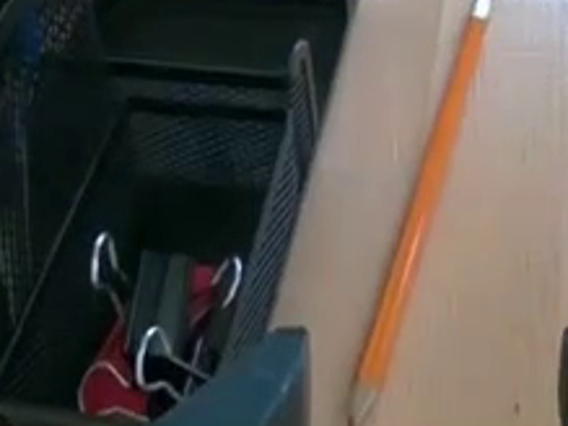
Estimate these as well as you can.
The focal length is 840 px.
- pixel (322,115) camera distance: 29.4 cm.
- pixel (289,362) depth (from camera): 9.5 cm.
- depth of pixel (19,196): 20.9 cm.
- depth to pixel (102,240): 20.7 cm.
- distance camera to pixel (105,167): 24.3 cm.
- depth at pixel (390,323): 23.5 cm.
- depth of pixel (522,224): 25.7 cm.
